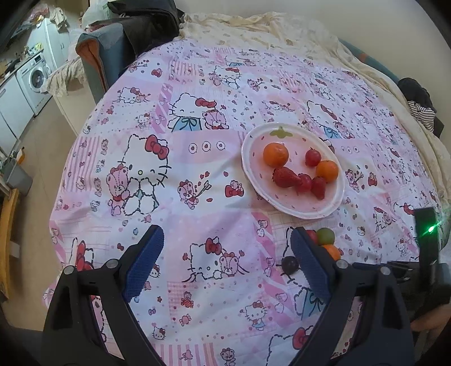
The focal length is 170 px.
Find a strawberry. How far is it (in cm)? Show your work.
Location: (284, 177)
Endpoints: (275, 168), (292, 186)
Apparent size = √((292 - 275)² + (186 - 168)²) = 25 px
Physical size ≈ 3.8 cm
Depth = focal length · physical size / apparent size = 170 · 3.8 / 25 = 25.8 cm
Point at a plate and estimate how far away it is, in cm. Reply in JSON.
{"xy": [298, 140], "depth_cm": 32.6}
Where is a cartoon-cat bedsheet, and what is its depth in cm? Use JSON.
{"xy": [155, 154], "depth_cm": 24.6}
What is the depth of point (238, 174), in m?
0.263
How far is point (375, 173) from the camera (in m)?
0.287
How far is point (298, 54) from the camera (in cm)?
72.6
